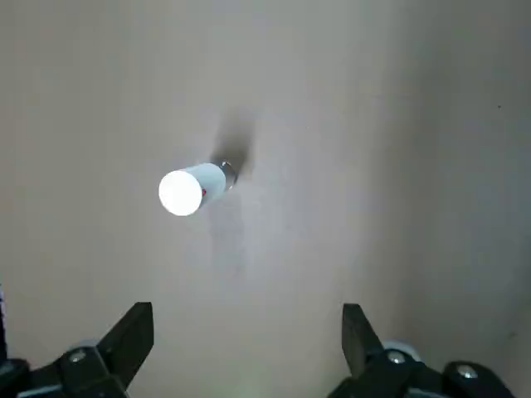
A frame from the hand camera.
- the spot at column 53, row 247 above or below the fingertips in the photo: Above.
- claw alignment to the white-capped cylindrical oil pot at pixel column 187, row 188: Left by 9.9 centimetres and up by 3.7 centimetres.
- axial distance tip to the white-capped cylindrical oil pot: 26.4 centimetres.
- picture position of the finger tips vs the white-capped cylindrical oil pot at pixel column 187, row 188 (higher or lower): Lower.
